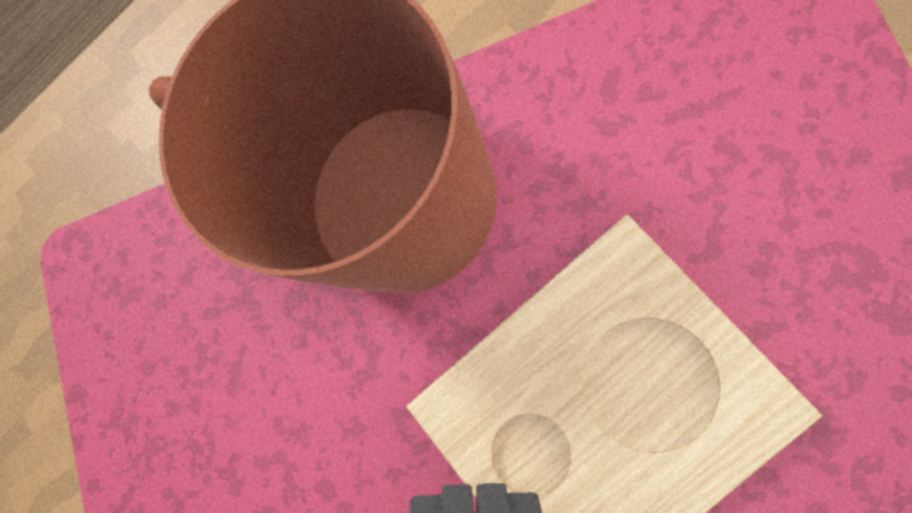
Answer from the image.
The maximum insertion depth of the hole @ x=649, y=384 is 0.4 cm.
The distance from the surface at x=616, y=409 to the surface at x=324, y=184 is 15.5 cm.
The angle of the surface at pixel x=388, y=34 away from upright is 3 degrees.
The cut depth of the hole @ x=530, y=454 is 0.5 cm.
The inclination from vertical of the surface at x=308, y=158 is 5 degrees.
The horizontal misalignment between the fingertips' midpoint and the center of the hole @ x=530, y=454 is 0.4 cm.
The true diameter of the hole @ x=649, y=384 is 5.0 cm.
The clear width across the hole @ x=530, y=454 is 3.1 cm.
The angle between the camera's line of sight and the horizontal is 73 degrees.
